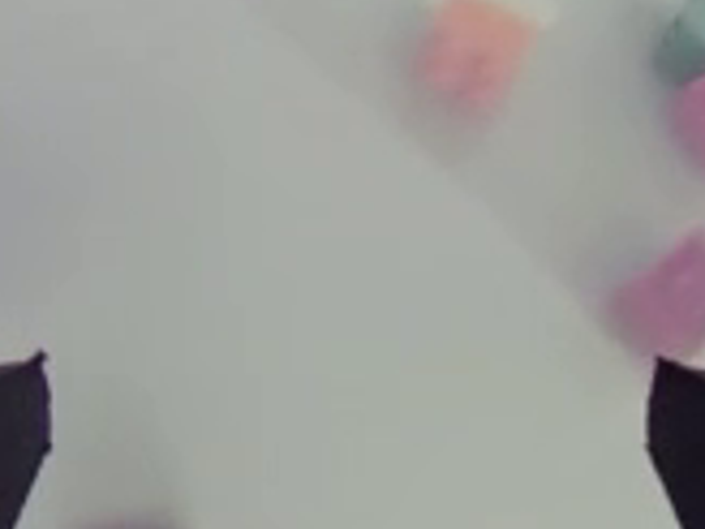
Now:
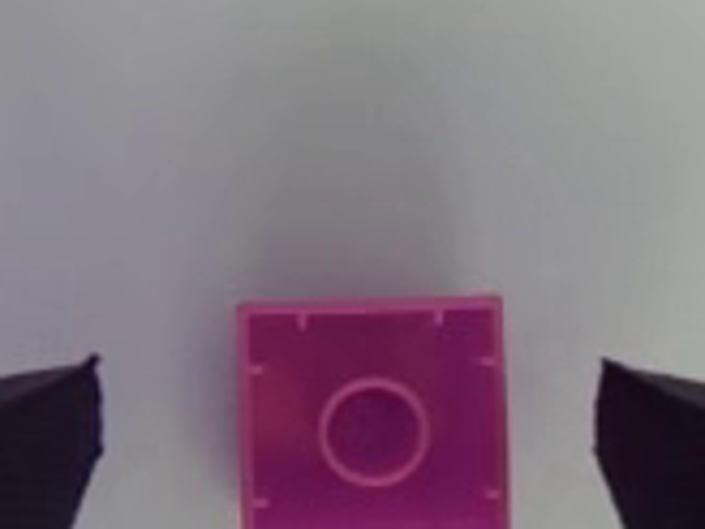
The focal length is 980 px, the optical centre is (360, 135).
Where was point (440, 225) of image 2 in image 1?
[169, 515]
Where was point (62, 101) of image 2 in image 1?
out of view
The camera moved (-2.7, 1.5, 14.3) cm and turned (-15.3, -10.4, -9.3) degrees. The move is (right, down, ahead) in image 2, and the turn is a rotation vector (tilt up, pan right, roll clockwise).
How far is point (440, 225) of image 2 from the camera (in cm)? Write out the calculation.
Match in image 1: (169, 515)
Lens distortion: too large to triangulate
Depth by eye ≈ 13.9 cm
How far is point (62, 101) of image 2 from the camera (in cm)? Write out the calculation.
Match in image 1: out of view, so can't triangulate
Depth by eye ≈ 14.0 cm
